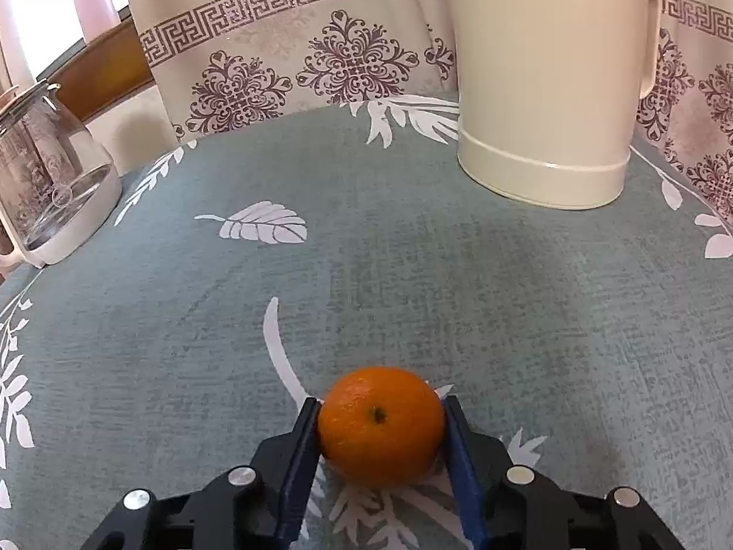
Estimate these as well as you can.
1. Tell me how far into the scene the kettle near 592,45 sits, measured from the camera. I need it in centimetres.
~12.1 cm
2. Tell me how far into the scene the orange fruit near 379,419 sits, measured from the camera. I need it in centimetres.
~9.8 cm
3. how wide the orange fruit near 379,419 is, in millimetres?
~37 mm
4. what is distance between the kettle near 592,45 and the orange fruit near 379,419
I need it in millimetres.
~196 mm
